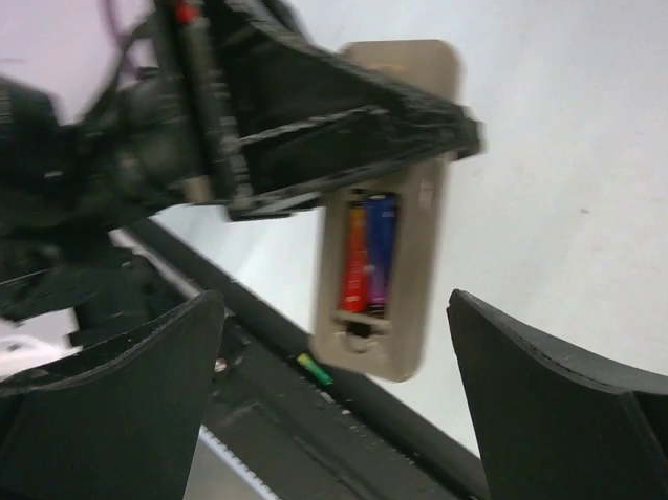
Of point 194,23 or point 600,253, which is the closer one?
point 194,23

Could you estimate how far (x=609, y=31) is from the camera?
393 millimetres

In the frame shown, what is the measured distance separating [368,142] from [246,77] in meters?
0.056

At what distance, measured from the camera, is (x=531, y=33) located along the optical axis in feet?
1.366

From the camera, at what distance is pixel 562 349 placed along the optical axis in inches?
3.52

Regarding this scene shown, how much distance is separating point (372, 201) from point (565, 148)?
0.314 metres

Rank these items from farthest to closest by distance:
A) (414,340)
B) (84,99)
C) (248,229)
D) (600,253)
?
(84,99) → (248,229) → (600,253) → (414,340)

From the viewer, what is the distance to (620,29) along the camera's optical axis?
39.0cm

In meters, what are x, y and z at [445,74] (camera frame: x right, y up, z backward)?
(0.040, 0.063, -0.146)

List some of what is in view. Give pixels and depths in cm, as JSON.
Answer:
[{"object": "dark blue battery", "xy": [381, 251], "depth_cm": 16.8}, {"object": "red battery", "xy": [353, 259], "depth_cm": 17.4}, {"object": "green battery", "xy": [313, 369], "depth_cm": 44.4}]

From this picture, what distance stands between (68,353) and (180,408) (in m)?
0.295

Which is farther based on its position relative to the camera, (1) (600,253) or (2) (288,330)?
(2) (288,330)

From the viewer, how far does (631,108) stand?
37.7 cm

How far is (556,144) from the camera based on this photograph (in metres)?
0.393

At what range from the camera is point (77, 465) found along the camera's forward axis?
0.069 m

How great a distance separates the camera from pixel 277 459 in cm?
43.1

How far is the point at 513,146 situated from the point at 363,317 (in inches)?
12.41

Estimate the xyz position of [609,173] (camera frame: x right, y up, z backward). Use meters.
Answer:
(0.256, 0.071, -0.375)
